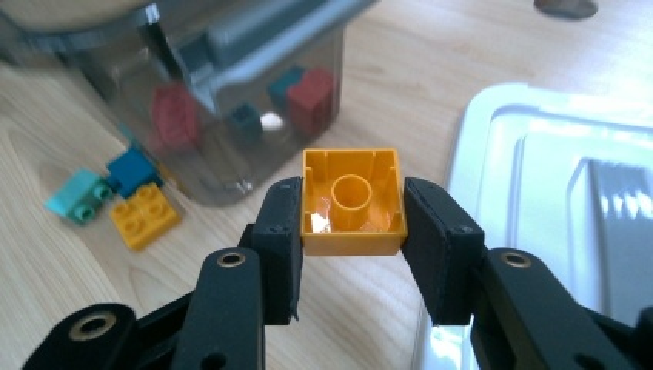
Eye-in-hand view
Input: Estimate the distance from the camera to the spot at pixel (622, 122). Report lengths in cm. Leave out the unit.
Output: 20.6
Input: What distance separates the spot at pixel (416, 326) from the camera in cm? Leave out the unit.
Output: 16.1
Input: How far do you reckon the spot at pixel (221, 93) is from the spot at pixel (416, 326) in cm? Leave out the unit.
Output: 13.5
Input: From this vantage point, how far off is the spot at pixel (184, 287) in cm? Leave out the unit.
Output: 18.2
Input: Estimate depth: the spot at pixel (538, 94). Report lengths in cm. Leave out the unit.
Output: 22.4
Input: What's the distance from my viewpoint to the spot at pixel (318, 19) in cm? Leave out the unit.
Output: 11.6
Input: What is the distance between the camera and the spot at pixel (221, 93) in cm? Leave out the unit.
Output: 10.5
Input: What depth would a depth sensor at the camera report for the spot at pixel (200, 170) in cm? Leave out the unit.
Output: 17.1
